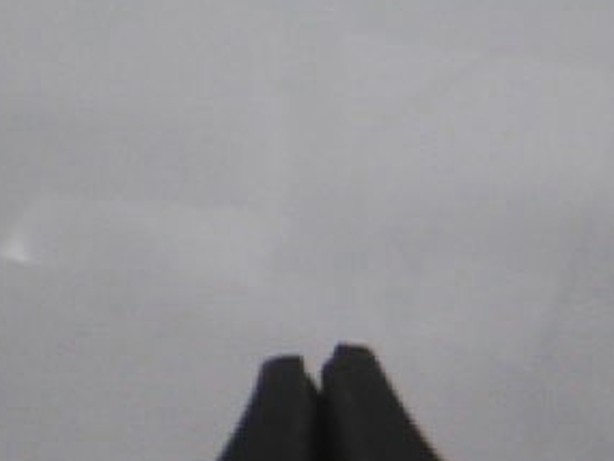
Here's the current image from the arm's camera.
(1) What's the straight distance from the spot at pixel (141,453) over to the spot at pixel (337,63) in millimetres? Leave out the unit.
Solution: 153
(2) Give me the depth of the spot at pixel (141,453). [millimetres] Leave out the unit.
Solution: 335
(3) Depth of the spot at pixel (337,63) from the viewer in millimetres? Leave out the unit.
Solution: 243
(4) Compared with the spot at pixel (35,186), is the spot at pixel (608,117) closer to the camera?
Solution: yes
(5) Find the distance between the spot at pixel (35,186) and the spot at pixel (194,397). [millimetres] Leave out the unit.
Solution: 76
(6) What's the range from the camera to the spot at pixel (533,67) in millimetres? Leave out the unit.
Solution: 225
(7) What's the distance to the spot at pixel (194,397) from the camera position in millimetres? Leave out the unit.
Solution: 313
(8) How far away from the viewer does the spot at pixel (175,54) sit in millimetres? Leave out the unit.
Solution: 260
